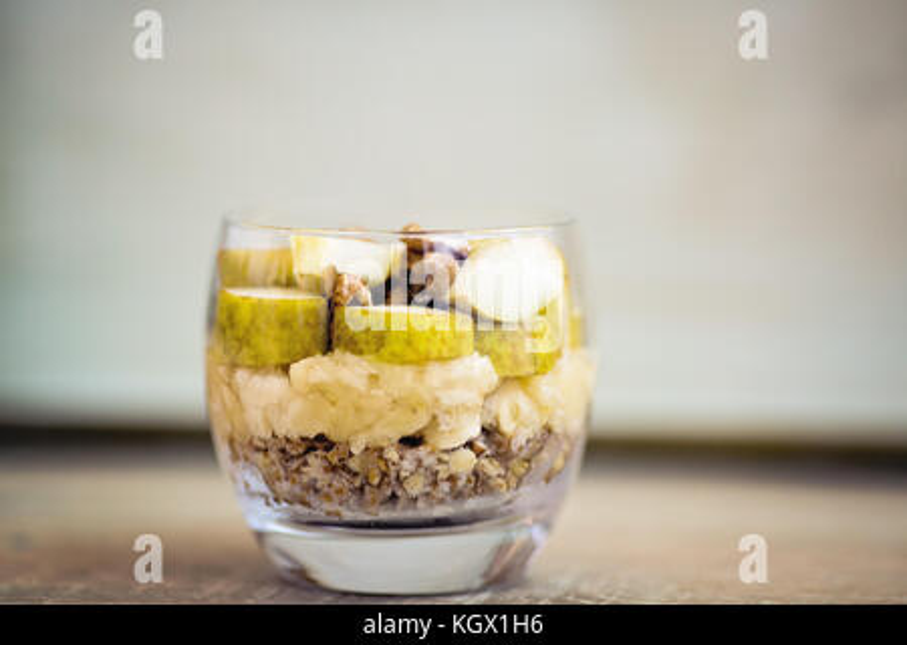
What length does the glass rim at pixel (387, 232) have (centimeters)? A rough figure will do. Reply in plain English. The true length of the glass rim at pixel (387, 232), not its pixel size, is 8 centimeters.
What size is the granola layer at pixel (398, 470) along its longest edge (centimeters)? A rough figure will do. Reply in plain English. The longest side of the granola layer at pixel (398, 470) is approximately 7 centimeters.
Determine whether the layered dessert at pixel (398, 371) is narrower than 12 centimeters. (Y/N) Y
